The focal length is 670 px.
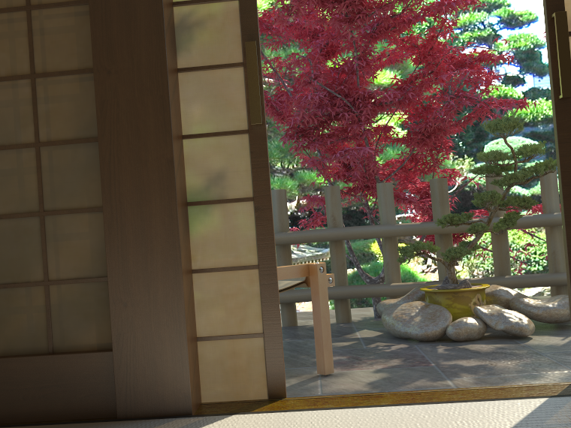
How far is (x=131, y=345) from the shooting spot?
88.4 inches

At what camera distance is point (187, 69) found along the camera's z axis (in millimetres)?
2463

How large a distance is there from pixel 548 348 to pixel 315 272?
1318 millimetres

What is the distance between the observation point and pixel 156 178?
226cm

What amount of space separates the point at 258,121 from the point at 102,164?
572mm

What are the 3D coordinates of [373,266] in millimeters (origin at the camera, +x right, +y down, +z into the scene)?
(1130, 671, 8611)

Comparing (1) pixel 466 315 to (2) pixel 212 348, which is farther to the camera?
(1) pixel 466 315

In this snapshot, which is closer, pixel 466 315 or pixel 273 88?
pixel 466 315

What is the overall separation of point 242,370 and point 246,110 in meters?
0.96

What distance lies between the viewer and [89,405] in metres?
2.29

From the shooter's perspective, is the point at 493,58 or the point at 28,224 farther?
the point at 493,58

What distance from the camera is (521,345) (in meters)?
3.63

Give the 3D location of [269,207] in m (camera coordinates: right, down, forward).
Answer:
(-0.06, -0.02, 2.44)

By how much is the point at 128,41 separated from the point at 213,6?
1.26 ft

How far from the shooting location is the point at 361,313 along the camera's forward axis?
6.22 meters

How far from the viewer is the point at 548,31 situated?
2.42 m

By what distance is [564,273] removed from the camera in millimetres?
4870

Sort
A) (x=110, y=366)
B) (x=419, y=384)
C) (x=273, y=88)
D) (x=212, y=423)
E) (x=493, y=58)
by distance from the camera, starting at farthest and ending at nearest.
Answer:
(x=273, y=88)
(x=493, y=58)
(x=419, y=384)
(x=110, y=366)
(x=212, y=423)

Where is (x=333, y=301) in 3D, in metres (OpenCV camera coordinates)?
(0.61, 1.12, 8.58)

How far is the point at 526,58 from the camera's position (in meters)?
8.49

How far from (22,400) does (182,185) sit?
943mm

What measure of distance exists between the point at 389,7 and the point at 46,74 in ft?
10.5

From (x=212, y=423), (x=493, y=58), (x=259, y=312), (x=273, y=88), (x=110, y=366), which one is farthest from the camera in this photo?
(x=273, y=88)
